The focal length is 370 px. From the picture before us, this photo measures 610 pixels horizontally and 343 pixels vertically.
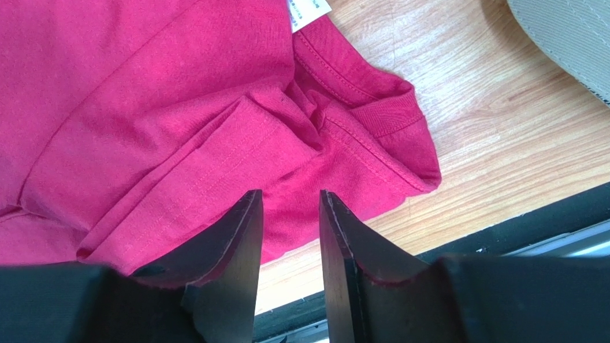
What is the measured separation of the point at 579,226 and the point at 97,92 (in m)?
0.317

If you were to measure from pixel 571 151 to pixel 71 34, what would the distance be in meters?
0.292

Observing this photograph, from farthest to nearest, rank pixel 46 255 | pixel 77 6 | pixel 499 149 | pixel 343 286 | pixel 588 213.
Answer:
pixel 46 255 → pixel 588 213 → pixel 499 149 → pixel 77 6 → pixel 343 286

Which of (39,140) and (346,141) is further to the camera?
(39,140)

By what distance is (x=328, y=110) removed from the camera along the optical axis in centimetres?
19.9

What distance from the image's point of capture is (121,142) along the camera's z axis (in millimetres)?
222

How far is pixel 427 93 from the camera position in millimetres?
211

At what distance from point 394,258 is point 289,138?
12.9cm

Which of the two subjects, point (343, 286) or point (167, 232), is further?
point (167, 232)

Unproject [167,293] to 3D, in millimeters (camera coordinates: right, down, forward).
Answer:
(-16, 14, 43)

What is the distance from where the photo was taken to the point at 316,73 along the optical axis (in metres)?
0.205

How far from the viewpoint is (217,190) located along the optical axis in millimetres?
225

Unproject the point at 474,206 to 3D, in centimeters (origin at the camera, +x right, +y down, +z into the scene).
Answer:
(10.5, 2.2, 23.5)

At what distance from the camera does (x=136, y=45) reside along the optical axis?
0.200 m

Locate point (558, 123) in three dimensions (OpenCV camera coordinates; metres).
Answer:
(0.143, -0.027, 0.213)

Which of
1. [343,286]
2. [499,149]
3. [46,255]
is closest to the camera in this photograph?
[343,286]

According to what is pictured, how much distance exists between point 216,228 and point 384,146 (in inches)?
5.02

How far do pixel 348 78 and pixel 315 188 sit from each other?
0.066 meters

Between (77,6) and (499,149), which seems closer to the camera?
(77,6)

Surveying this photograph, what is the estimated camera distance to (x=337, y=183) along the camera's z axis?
210 millimetres

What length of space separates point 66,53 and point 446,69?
21.4 cm

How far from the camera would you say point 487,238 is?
0.247m

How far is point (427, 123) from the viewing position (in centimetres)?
20.8
